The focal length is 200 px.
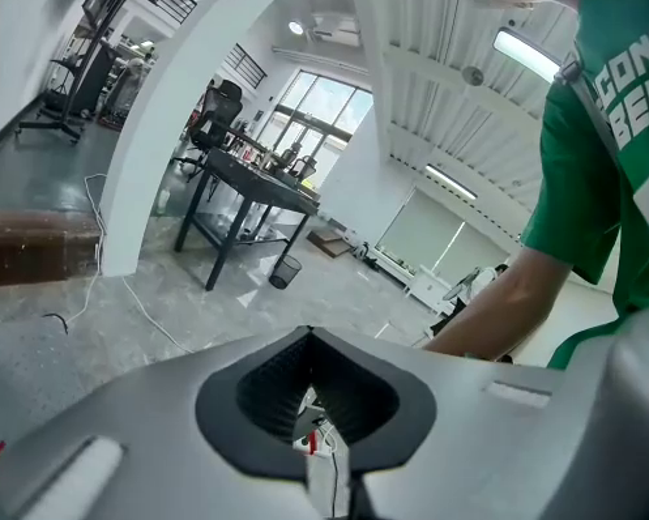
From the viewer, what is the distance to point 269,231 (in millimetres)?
1902

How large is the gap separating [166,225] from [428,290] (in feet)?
16.631

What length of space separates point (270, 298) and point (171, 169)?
6.017 ft

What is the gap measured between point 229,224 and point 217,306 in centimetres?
65.8

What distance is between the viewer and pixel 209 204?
165.0cm

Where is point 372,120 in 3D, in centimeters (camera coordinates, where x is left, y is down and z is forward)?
(-138.6, -377.6, 458.4)

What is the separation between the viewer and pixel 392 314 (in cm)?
306.6

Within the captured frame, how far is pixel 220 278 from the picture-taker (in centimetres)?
141.0

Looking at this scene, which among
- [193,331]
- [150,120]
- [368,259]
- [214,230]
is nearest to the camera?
[150,120]

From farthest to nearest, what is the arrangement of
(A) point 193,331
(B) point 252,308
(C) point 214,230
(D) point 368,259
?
1. (D) point 368,259
2. (B) point 252,308
3. (C) point 214,230
4. (A) point 193,331

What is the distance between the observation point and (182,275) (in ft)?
3.851

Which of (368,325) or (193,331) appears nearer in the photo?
(193,331)

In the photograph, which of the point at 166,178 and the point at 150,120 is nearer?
the point at 150,120

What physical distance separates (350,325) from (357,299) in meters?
0.751

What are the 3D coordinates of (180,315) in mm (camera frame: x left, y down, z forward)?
(790, 331, 946)

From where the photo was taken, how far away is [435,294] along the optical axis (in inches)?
177.63

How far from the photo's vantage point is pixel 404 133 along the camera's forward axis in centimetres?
321.7

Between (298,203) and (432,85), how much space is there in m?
2.287

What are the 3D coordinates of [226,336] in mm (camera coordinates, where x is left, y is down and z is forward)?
(557, 455, 1052)

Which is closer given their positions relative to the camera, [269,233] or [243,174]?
[243,174]

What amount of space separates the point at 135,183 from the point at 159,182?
12.7 centimetres

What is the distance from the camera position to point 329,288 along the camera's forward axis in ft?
8.352

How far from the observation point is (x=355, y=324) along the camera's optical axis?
83.26 inches
